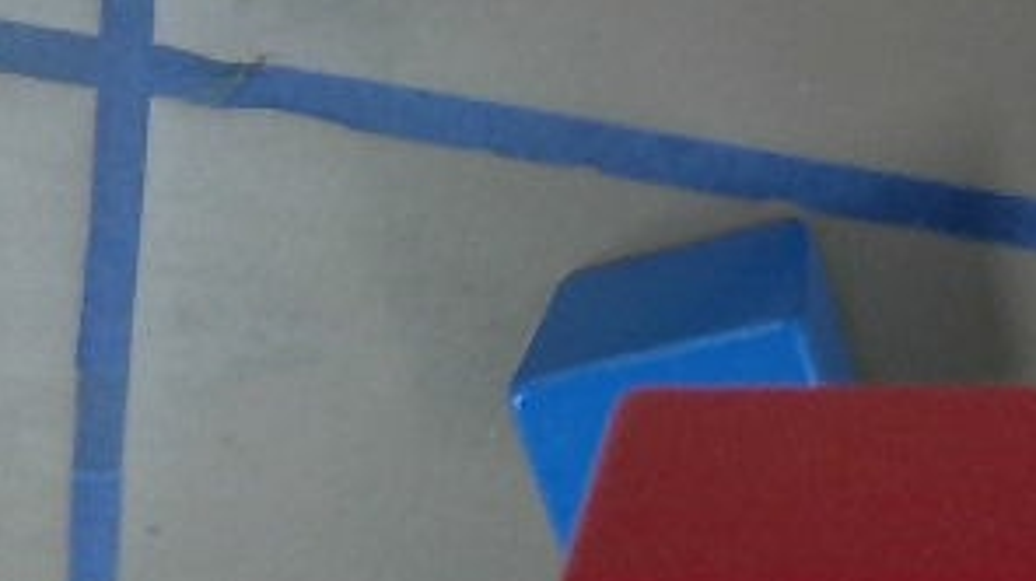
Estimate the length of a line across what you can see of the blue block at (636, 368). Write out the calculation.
Actual size ≈ 5.9 cm
Edges: (519, 438), (820, 259)
Size in the image = √((820 - 519)² + (438 - 259)²) = 350 px
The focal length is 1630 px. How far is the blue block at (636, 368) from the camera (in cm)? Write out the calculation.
Distance = focal length · actual size / size in the image = 1630 · 5.9 / 350 = 27.5 cm
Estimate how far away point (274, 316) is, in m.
0.31
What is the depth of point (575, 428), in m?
0.26
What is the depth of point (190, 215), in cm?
30.7
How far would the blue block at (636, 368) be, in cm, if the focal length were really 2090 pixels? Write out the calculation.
Distance = focal length · actual size / size in the image = 2090 · 5.9 / 350 = 35.2 cm
